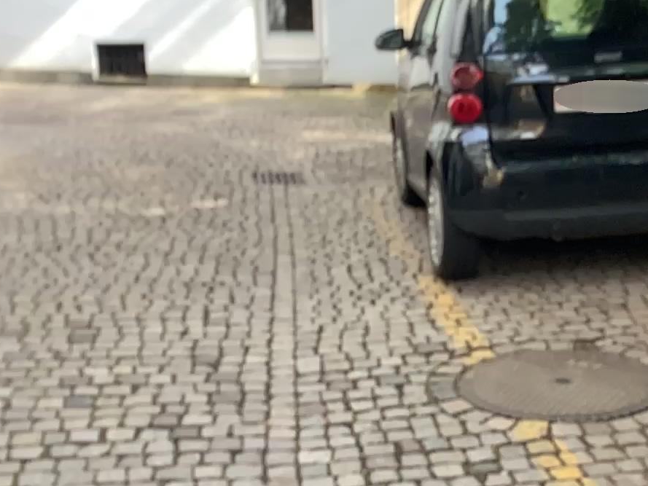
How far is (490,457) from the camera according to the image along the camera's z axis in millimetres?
3315

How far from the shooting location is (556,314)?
15.0 ft

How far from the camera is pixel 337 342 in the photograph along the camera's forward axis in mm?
4404

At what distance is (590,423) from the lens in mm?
3495

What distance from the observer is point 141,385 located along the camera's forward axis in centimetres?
398

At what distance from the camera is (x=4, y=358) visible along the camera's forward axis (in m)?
4.25

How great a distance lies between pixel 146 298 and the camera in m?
5.02

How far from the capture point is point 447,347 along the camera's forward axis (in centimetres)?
428
